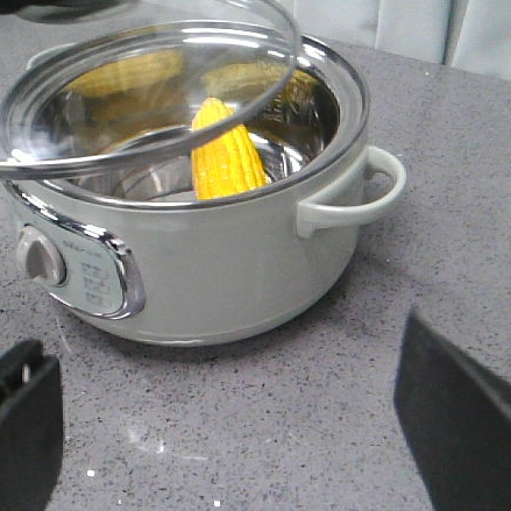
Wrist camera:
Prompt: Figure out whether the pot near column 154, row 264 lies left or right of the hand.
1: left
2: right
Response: 1

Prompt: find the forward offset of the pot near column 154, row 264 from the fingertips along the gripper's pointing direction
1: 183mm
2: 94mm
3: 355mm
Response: 1

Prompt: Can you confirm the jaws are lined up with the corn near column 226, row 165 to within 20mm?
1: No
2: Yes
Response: 1

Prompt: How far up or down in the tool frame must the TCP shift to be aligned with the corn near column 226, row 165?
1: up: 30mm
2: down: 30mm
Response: 2

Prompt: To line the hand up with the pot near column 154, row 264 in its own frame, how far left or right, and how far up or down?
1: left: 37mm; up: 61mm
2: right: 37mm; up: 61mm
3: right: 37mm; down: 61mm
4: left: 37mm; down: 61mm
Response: 4

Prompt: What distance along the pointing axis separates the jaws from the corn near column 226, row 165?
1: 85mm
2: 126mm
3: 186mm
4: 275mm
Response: 4

